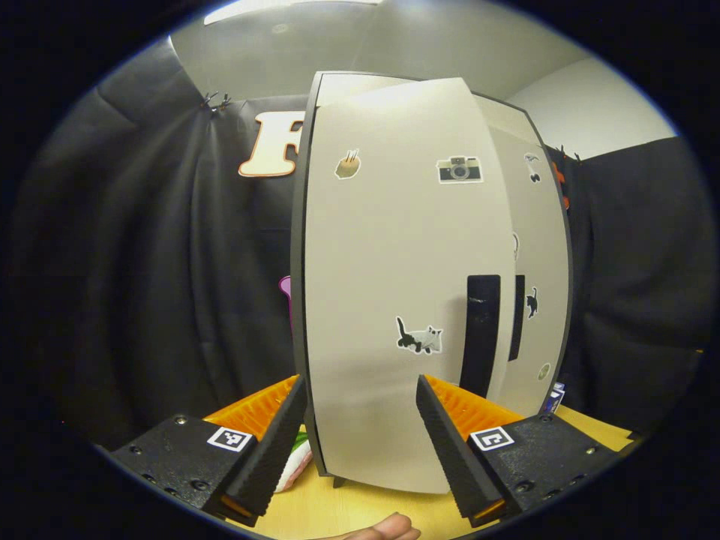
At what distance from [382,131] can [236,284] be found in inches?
23.22

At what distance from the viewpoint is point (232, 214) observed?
0.629 metres

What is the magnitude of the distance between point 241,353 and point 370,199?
0.642 m

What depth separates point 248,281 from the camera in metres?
0.642

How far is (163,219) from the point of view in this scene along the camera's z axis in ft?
1.515

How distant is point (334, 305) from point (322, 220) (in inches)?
4.97

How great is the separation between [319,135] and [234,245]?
46.5cm

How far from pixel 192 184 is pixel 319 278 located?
621 mm

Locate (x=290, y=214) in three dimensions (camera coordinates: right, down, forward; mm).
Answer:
(-199, -180, 653)

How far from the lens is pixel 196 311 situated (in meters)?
0.559

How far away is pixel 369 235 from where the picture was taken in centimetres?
28.0

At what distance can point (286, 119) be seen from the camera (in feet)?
2.073

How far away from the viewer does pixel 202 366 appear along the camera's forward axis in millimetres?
527

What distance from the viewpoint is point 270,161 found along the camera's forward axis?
2.074 feet

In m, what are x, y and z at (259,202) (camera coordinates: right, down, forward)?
(-0.295, -0.226, 0.640)

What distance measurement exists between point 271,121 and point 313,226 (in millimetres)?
641

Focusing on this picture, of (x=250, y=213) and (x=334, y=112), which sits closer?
(x=334, y=112)

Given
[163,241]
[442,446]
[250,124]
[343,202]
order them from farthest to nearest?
1. [250,124]
2. [163,241]
3. [343,202]
4. [442,446]

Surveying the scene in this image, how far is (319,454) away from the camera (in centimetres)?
30.6

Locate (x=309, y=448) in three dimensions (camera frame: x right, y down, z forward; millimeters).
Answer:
(-136, 534, 457)

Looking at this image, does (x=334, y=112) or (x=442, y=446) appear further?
(x=334, y=112)

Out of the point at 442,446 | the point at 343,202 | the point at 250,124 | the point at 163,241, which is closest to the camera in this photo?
the point at 442,446
